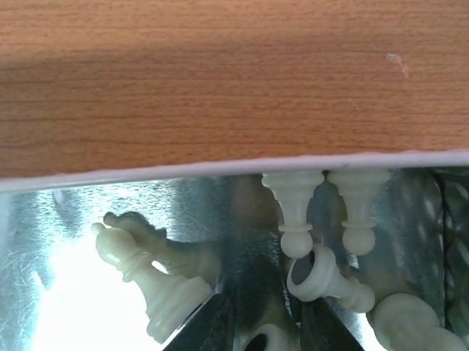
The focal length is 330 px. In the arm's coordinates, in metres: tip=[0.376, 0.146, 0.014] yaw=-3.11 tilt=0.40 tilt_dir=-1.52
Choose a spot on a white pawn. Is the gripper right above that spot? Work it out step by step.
White pawn: pixel (172, 296)
Where the gripper would land: (270, 306)
Error right in the picture ≈ -0.026 m
Error up in the picture ≈ 0.007 m
Picture right, in the arm's axes = (cos(yaw), sin(yaw)) = (cos(-3.11), sin(-3.11)) = (-1.000, -0.032)
Picture up, in the arm's axes = (-sin(yaw), cos(yaw)) = (0.032, -1.000)
Move = error right · picture right + error up · picture up = -0.026 · (-1.000, -0.032) + 0.007 · (0.032, -1.000) = (0.026, -0.006) m
New position = tip + move = (0.376, 0.146) + (0.026, -0.006) = (0.402, 0.140) m
Length of the move = √(0.026² + (-0.006)²) = 0.027 m
Lined up (within 0.02 m)? 0.027 ≥ 0.02, so no
